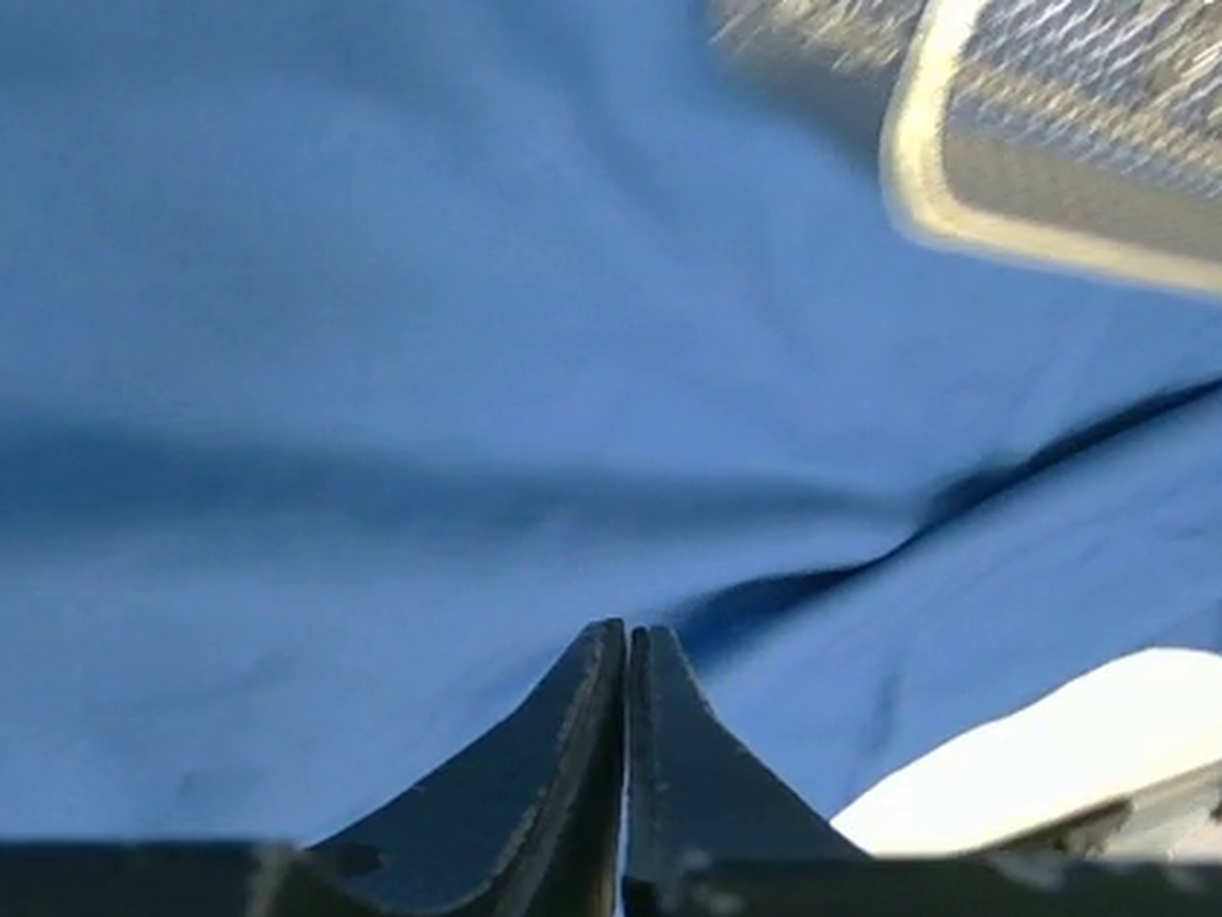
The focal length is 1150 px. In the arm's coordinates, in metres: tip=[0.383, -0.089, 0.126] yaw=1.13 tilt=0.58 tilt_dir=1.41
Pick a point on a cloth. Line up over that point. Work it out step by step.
Cloth: at (332, 242)
Going straight down, the gripper lands at: (361, 289)
Offset right in the image ≈ -0.003 m
Offset up in the image ≈ 0.012 m
Image right, in the arm's axes = (cos(yaw), sin(yaw)) = (cos(1.13), sin(1.13)) = (0.427, 0.904)
Image up, in the arm's axes = (-sin(yaw), cos(yaw)) = (-0.904, 0.427)
Move = offset right · image right + offset up · image up = -0.003 · (0.427, 0.904) + 0.012 · (-0.904, 0.427) = (-0.012, 0.002) m
Target = tip + move = (0.383, -0.089) + (-0.012, 0.002) = (0.371, -0.087) m
Length of the move = √((-0.012)² + 0.002²) = 0.012 m
Already lined up (within 0.02 m)? 0.012 < 0.02, so yes
